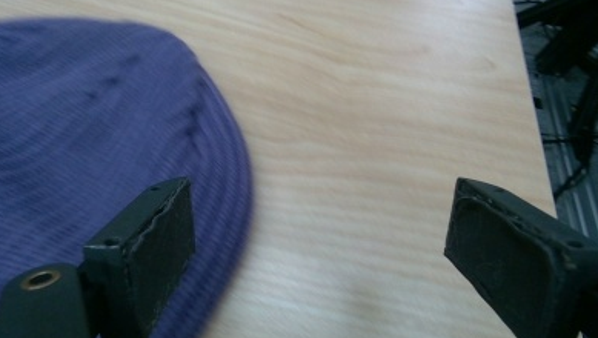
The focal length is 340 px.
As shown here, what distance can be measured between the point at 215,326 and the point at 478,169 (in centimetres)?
14.2

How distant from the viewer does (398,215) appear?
0.152m

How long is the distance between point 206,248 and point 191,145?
0.169ft

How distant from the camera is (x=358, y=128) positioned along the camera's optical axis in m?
0.176

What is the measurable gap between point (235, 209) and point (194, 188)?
21mm

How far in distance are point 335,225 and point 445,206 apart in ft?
0.175

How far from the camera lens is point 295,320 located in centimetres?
12.5

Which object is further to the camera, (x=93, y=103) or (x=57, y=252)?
(x=93, y=103)

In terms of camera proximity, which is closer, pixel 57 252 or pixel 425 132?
pixel 57 252

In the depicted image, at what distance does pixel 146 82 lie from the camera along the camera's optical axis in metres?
0.176

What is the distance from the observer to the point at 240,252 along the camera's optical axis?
136mm

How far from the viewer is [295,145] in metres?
0.166

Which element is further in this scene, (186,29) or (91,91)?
(186,29)

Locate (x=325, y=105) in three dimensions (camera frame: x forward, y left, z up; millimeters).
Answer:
(182, -14, 34)

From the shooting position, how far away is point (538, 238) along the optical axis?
0.067 m

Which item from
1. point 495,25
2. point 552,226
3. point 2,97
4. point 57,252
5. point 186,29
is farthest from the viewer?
point 495,25

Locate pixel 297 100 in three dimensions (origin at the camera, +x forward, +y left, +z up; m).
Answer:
(0.182, 0.001, 0.037)

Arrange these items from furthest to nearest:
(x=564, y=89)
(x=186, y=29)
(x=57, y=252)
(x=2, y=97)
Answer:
(x=564, y=89)
(x=186, y=29)
(x=2, y=97)
(x=57, y=252)

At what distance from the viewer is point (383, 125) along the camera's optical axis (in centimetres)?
17.9

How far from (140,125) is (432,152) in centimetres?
14.7

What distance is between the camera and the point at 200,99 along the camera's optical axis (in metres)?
0.173

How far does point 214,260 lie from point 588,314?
0.112 meters

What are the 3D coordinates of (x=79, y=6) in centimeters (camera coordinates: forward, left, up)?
(20.5, 13.7, 10.1)
